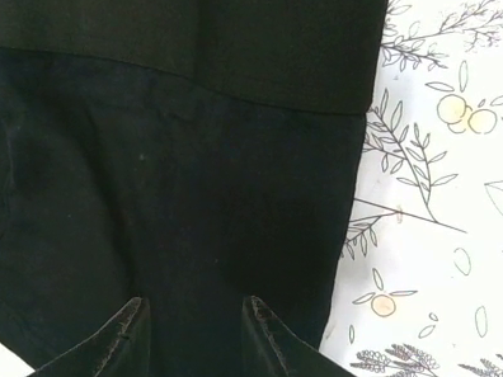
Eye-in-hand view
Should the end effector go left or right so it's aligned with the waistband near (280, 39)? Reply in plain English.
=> Right.
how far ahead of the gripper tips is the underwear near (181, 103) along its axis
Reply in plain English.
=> I'd say 8.7 centimetres.
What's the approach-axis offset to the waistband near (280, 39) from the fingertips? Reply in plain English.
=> 8.3 centimetres ahead.
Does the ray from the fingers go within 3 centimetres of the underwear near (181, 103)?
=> yes
